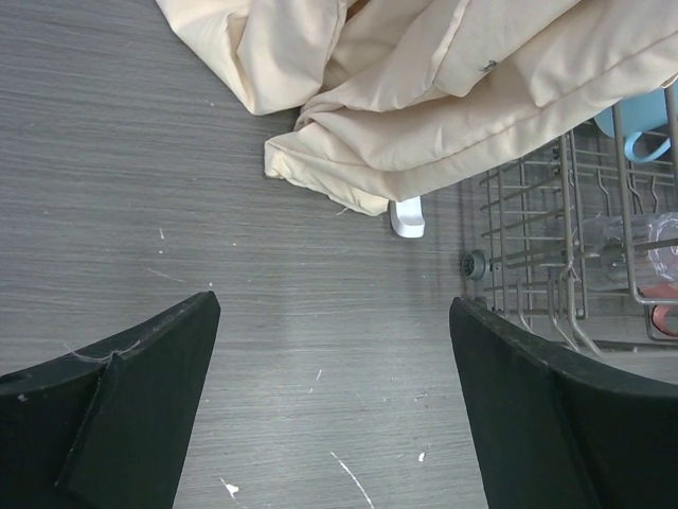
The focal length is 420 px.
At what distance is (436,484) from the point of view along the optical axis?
42.4cm

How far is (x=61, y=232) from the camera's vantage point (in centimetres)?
37.4

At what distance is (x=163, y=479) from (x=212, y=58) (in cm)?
41.1

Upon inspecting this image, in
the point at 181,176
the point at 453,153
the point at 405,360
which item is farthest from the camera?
the point at 405,360

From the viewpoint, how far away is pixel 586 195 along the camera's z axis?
0.532 meters

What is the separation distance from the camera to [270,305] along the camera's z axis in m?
0.410

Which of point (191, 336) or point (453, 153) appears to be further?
point (453, 153)

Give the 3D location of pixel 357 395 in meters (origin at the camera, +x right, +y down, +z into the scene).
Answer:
(0.019, 0.140, 0.418)

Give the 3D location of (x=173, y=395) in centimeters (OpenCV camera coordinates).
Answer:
(-4.4, 3.7, 11.0)

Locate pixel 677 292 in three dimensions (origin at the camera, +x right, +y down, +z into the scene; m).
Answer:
(0.368, 0.039, 0.445)

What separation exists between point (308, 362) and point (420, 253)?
0.168 meters

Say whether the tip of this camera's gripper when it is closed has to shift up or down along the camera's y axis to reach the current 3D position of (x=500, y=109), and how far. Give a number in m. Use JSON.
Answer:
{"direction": "up", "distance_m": 0.094}

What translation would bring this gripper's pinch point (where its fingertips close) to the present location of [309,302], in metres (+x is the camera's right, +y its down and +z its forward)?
(-0.027, 0.030, 0.271)

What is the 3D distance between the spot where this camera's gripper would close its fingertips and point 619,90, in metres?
0.141

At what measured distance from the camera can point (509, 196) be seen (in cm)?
46.8

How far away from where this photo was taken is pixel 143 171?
0.400m

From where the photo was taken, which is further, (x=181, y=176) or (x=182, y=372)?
(x=181, y=176)

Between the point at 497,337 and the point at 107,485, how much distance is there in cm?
9.3

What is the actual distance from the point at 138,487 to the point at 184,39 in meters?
0.443

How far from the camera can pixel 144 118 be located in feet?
1.339

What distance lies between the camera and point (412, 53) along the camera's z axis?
0.862ft

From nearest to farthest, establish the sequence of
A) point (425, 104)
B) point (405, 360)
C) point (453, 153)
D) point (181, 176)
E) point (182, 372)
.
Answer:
point (182, 372), point (453, 153), point (425, 104), point (181, 176), point (405, 360)

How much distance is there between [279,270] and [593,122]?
0.467 m

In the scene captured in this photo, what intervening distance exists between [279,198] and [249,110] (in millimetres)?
99

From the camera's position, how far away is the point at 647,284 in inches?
16.17

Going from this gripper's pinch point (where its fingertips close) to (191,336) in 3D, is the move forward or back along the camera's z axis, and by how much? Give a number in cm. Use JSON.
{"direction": "back", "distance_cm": 2.6}

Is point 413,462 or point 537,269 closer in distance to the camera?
point 413,462
